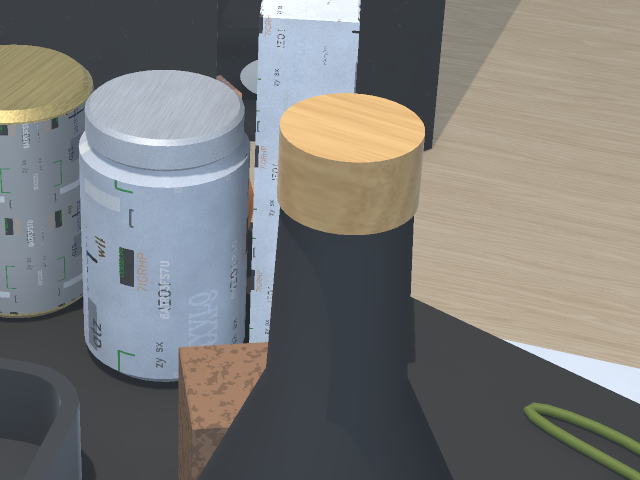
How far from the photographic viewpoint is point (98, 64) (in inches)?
103.87

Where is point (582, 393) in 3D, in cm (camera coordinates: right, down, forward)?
(11.9, 7.0, 78.8)

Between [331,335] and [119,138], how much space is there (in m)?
0.36

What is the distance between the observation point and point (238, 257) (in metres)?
0.76

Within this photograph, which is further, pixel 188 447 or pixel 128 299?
pixel 128 299

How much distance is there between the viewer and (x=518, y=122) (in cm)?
283.1

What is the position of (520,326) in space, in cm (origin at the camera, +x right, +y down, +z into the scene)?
(26.9, 11.6, 233.4)

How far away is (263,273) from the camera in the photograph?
761 millimetres

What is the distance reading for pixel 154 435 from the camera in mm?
748

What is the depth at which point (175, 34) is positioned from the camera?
261.6cm

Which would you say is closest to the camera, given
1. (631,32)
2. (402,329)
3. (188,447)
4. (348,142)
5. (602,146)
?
(348,142)

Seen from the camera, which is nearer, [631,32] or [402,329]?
[402,329]

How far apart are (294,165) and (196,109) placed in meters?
0.39

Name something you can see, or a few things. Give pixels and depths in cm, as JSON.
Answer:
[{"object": "jar", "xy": [163, 219], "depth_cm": 72.9}]

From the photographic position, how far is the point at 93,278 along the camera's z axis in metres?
0.76

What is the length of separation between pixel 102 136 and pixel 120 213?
3.4cm

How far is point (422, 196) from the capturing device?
2.61 meters

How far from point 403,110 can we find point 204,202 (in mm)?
371
